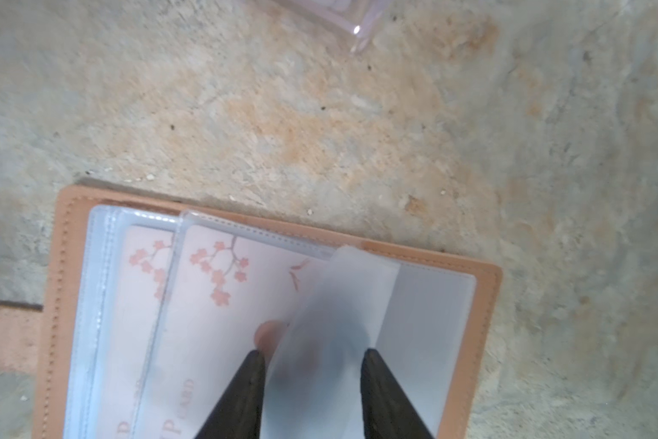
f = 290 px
The distance from the gripper fingertips to the faint pink-patterned card at pixel (148, 242) is what?
Answer:
The gap is 6.8 centimetres.
